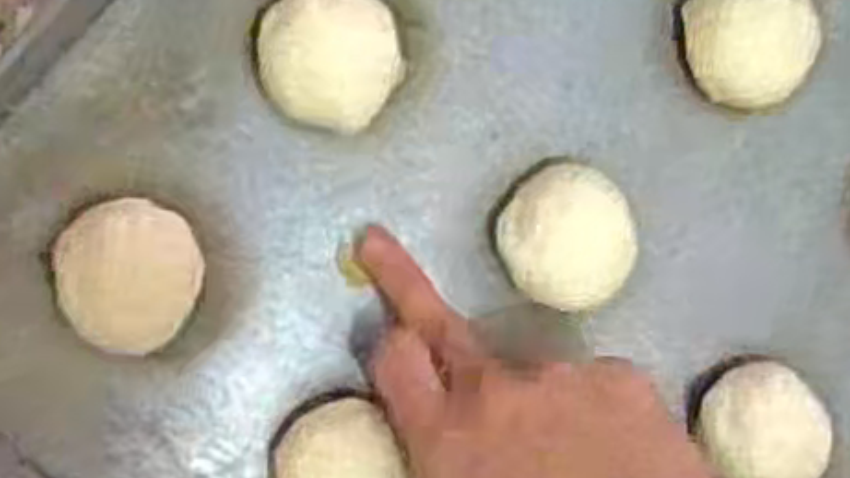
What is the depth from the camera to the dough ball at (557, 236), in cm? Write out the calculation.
Edges: (565, 159), (565, 313)
Physical span parallel to the image plane ≈ 6.3 cm
Span in the image = 313 − 159 = 154 px
Focal length ≈ 1360 px
Distance from the camera = focal length × physical span / span in the image = 1360 × 6.3 / 154 = 55.6 cm
